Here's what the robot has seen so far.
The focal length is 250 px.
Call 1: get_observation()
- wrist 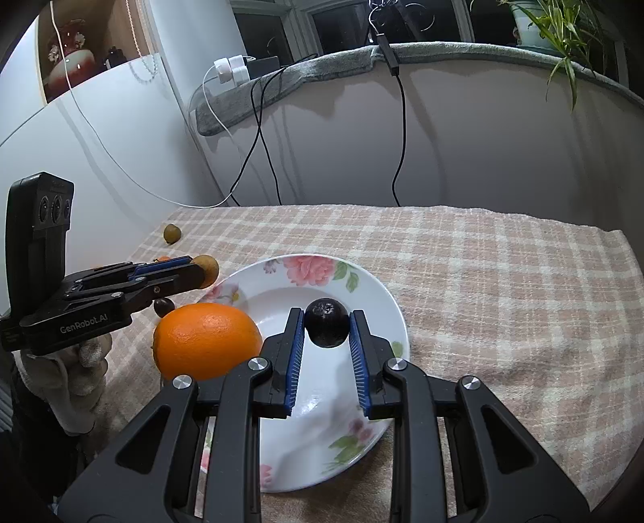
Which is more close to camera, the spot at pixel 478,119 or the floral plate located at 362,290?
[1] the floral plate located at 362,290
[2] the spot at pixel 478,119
[1] the floral plate located at 362,290
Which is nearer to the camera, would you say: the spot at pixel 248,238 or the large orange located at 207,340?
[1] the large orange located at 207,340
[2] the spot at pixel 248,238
[1] the large orange located at 207,340
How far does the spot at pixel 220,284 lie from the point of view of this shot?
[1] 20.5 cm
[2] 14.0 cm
[1] 20.5 cm
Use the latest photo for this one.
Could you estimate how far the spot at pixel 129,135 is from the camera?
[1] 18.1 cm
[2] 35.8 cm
[2] 35.8 cm
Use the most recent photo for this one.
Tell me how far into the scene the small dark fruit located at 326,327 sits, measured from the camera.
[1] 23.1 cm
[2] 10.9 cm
[2] 10.9 cm
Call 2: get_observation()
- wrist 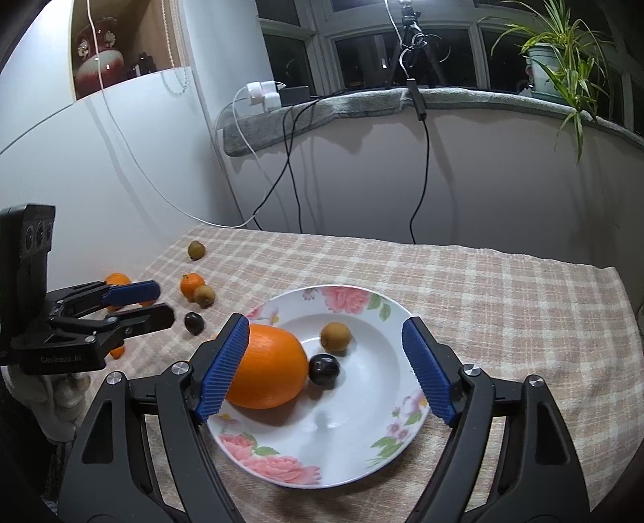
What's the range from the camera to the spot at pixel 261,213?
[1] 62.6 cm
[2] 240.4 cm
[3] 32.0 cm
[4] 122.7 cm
[1] 62.6 cm
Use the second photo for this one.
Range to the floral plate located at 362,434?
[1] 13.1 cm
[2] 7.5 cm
[1] 13.1 cm
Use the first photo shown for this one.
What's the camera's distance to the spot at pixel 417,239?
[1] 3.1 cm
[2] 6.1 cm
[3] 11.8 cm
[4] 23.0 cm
[4] 23.0 cm
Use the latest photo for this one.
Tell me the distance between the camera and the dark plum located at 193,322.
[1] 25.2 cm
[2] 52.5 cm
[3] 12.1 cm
[1] 25.2 cm
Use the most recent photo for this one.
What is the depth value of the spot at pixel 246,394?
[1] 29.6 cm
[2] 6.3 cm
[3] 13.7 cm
[3] 13.7 cm
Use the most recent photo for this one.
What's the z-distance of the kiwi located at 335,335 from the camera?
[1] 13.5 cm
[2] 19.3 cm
[2] 19.3 cm
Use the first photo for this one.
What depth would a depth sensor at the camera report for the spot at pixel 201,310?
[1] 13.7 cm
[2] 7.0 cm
[1] 13.7 cm
